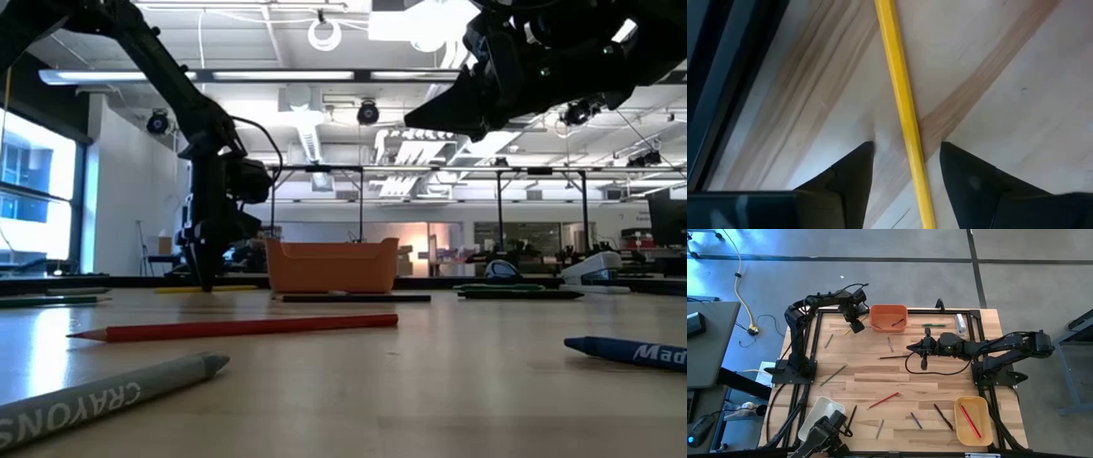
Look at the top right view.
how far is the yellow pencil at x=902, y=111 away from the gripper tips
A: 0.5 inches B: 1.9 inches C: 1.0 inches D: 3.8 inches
C
